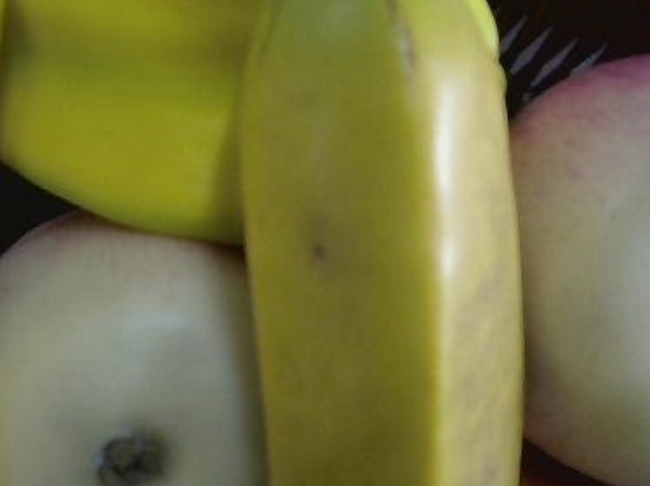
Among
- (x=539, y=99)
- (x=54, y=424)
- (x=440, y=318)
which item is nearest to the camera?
(x=440, y=318)

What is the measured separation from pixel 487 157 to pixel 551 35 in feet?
0.270

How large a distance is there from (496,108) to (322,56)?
25 mm

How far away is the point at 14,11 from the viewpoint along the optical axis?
0.129 metres

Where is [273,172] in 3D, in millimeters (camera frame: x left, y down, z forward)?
(7, -10, 113)

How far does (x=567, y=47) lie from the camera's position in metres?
0.177

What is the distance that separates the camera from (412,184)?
0.100 m

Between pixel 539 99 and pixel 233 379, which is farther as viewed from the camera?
pixel 539 99

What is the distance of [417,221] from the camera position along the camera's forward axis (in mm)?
100

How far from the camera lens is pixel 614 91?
5.49 inches

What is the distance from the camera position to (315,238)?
107mm

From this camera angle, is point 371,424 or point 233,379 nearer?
point 371,424

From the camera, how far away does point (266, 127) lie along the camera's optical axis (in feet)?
0.369

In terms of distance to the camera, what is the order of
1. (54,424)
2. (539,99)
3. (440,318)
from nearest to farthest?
(440,318)
(54,424)
(539,99)

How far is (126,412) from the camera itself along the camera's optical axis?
0.416ft

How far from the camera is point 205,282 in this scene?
0.434 ft

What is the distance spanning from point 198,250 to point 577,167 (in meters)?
0.063

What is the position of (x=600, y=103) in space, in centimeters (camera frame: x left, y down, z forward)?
(-4.6, -2.4, 13.8)

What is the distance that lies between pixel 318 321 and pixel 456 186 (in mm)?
26

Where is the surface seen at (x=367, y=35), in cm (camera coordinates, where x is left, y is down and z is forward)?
(-0.5, -2.6, 10.1)

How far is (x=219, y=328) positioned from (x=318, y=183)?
3.6cm

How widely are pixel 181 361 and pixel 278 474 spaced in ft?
0.078

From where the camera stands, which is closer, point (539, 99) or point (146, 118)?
point (146, 118)
